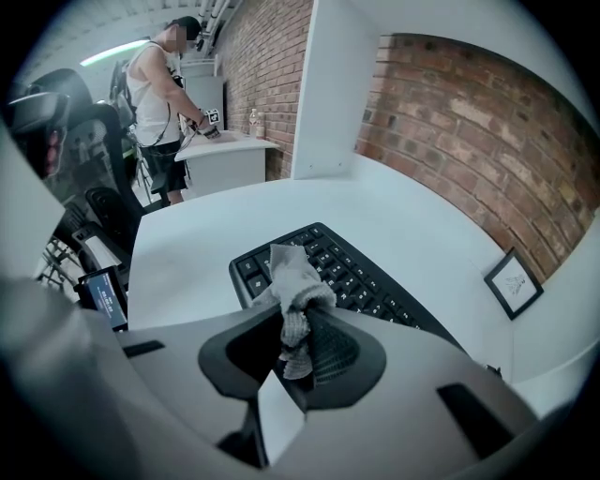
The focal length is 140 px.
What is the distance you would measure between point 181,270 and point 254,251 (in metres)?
0.098

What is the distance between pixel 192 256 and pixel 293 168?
30.4cm

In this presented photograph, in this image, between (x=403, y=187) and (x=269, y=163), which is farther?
(x=269, y=163)

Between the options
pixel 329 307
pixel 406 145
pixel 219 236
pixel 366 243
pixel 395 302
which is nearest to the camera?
pixel 329 307

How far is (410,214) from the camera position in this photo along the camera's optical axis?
0.338 metres

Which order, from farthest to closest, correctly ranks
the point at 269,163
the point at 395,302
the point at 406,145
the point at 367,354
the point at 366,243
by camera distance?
the point at 269,163, the point at 406,145, the point at 366,243, the point at 395,302, the point at 367,354

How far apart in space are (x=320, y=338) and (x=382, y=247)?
0.633 feet

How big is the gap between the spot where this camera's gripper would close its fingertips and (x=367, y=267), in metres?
0.103

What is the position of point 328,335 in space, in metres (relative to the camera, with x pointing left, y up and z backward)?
(-0.018, -0.060, -0.074)

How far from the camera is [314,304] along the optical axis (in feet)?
0.312

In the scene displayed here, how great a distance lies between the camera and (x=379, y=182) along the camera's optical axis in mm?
392

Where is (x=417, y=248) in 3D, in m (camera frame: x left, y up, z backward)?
(-0.235, -0.026, -0.231)

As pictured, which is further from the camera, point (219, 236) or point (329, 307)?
point (219, 236)

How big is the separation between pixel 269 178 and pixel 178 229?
0.974 metres

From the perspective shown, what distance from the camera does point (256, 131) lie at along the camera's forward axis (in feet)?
3.022

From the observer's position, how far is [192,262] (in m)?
0.154

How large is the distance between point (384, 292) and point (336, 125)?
410 millimetres

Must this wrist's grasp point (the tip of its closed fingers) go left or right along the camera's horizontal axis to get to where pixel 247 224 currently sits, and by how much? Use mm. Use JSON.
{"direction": "left", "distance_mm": 75}

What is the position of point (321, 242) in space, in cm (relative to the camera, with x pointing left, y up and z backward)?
(-2.9, -0.8, -18.1)

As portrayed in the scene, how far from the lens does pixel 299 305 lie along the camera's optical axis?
9.2 cm

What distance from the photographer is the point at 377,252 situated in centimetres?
20.8

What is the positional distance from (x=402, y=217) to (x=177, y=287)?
1.497 ft

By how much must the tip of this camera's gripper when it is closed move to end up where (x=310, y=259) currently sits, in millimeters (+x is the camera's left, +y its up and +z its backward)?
(-20, 27, -51)

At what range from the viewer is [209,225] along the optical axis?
0.675 ft

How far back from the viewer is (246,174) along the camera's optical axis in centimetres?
82.9

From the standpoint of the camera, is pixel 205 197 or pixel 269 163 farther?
pixel 269 163

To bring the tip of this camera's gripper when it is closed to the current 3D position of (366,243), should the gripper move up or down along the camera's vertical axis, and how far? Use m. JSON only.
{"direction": "up", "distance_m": 0.041}
